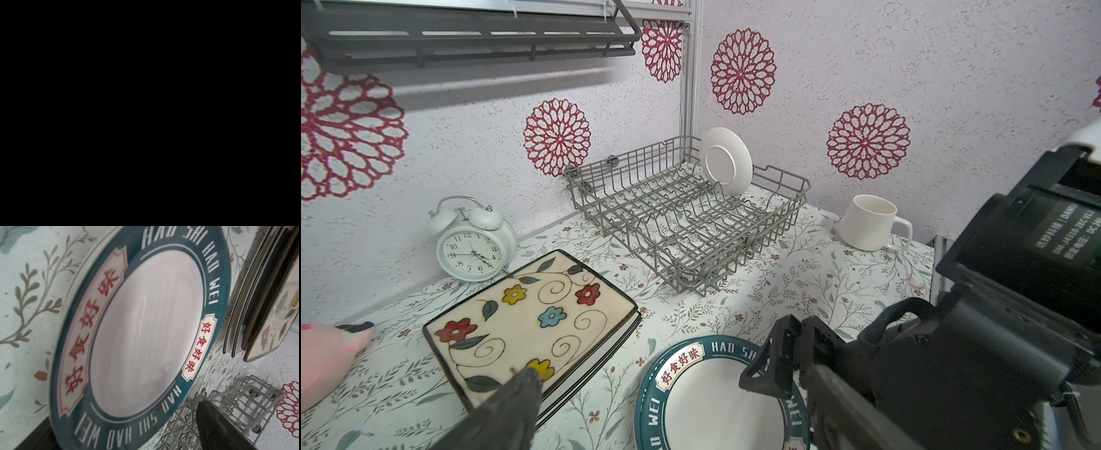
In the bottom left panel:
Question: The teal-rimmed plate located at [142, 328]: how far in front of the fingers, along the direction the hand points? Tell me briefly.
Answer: Close to 0.06 m.

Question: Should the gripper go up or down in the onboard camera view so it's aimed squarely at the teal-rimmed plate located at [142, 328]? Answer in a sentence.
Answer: Go up.

